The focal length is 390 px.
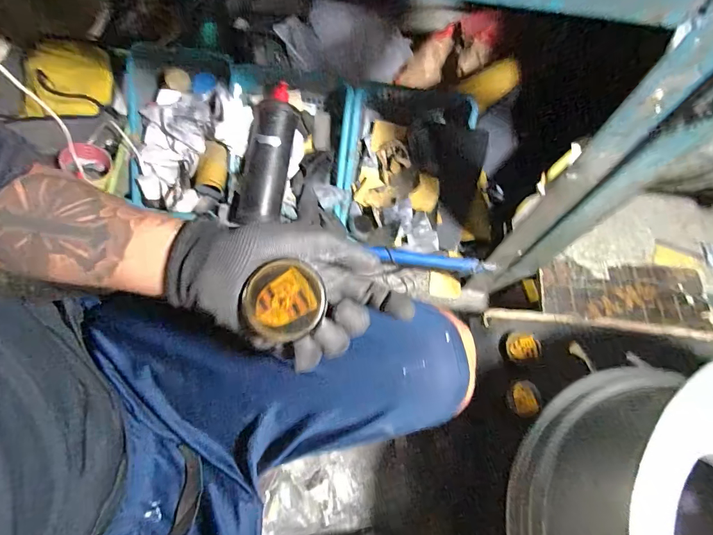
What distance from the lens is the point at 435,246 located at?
76.9cm

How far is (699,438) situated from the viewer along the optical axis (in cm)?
41.3

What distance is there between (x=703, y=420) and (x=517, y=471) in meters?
0.31

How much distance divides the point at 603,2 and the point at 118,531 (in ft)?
1.98

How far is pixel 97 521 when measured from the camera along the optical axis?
35.1 cm

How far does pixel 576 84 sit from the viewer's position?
75.6 cm

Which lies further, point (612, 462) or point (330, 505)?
point (330, 505)

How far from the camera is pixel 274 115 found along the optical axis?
27.69 inches

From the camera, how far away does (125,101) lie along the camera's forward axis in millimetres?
819

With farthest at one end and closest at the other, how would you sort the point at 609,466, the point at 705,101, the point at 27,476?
1. the point at 609,466
2. the point at 705,101
3. the point at 27,476

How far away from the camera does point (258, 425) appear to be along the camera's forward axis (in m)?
0.38

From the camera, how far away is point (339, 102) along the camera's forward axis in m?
0.79

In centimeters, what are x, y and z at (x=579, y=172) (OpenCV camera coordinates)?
(27.0, -11.5, 47.4)

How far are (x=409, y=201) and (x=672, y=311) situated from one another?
20.47 inches

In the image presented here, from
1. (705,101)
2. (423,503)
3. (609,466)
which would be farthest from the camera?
(423,503)

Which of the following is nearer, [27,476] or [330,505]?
[27,476]

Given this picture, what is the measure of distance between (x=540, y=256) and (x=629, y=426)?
0.29m

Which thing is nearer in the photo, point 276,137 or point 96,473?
point 96,473

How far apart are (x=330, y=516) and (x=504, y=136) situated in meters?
0.81

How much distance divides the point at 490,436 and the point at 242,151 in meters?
0.71

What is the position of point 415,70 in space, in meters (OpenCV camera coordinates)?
(0.161, -0.540, 1.076)

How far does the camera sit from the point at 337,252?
11.92 inches

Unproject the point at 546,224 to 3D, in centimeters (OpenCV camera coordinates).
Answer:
(28.7, -6.5, 59.2)
